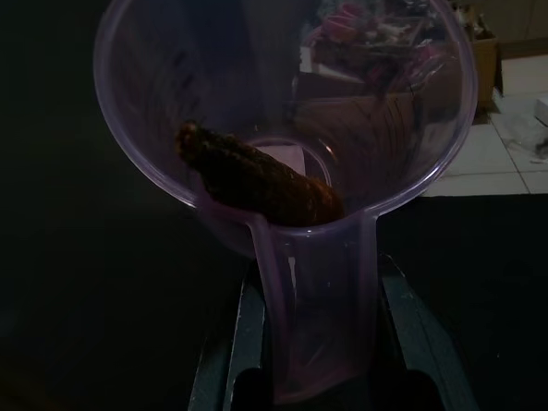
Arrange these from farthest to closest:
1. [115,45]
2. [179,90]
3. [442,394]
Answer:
1. [179,90]
2. [115,45]
3. [442,394]

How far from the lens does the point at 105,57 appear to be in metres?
0.090

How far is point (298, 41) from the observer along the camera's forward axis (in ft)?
0.499

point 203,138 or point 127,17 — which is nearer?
point 203,138

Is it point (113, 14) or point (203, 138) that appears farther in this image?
point (113, 14)

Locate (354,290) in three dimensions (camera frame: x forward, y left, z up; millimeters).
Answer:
(79, -17, -18)

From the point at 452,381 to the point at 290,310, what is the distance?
1.26 inches

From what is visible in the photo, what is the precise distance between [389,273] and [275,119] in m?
0.116

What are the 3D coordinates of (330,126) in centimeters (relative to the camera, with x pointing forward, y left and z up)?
(16.9, -2.6, 3.6)

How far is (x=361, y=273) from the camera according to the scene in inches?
3.04

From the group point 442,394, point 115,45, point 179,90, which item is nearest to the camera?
point 442,394

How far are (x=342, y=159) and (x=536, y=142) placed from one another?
1182 millimetres

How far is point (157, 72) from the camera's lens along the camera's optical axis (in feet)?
0.395

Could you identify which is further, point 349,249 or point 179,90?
point 179,90

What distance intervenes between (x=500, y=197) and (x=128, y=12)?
1.063 metres

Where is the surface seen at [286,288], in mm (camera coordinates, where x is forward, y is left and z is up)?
(77, -3, -17)

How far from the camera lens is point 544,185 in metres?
0.948

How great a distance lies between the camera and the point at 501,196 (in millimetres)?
958

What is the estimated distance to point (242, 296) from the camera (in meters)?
0.073

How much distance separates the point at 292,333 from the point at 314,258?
1.8 cm

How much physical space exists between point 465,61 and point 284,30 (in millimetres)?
76

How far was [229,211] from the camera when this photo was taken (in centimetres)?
7.5

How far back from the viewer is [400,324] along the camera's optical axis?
0.228 feet
